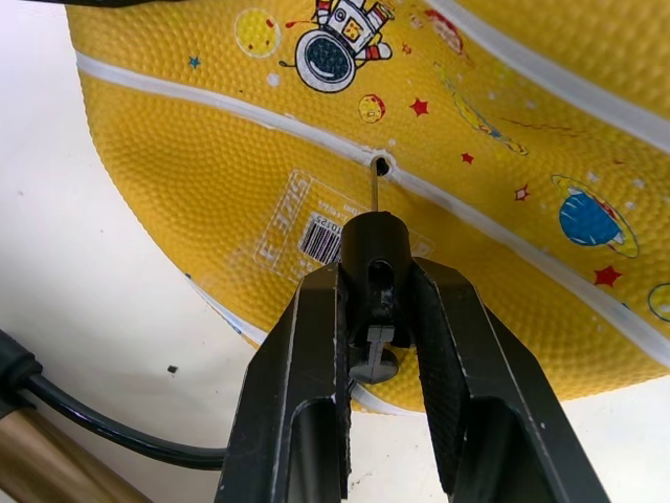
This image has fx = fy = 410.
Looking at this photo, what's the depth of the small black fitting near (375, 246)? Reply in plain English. Somewhere near 9.4 cm.
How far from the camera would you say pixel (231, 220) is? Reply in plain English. Looks like 12.4 cm.
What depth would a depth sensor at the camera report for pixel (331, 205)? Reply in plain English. Looks like 12.6 cm.
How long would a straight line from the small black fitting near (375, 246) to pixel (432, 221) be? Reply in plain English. About 3.2 cm.
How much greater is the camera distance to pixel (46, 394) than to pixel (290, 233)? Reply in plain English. Close to 5.8 cm.
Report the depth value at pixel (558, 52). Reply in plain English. The depth is 6.8 cm.
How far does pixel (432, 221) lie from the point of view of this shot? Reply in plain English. 11.9 cm or so.
